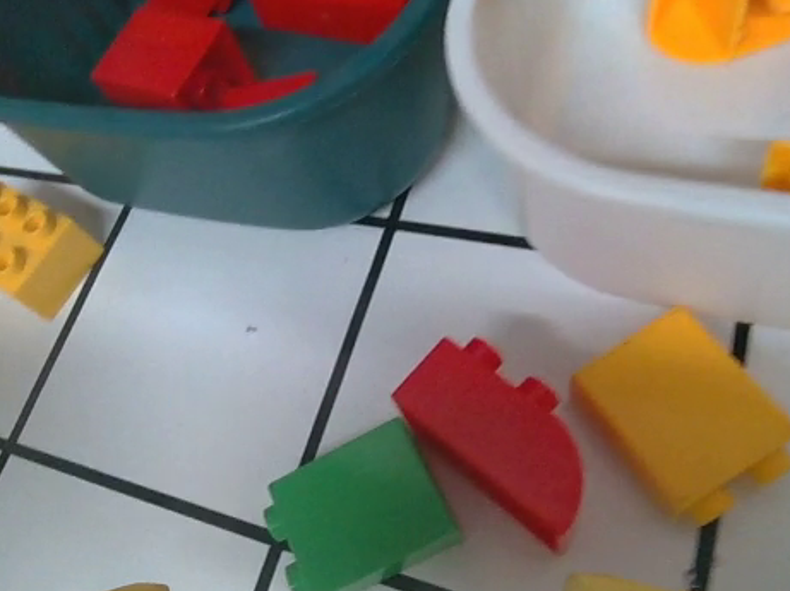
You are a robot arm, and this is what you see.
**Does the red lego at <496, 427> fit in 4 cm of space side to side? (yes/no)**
yes

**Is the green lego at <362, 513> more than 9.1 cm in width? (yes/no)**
no

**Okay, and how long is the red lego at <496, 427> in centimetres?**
4.4

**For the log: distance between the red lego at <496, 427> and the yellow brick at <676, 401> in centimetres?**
4.3

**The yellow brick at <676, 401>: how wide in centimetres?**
3.2

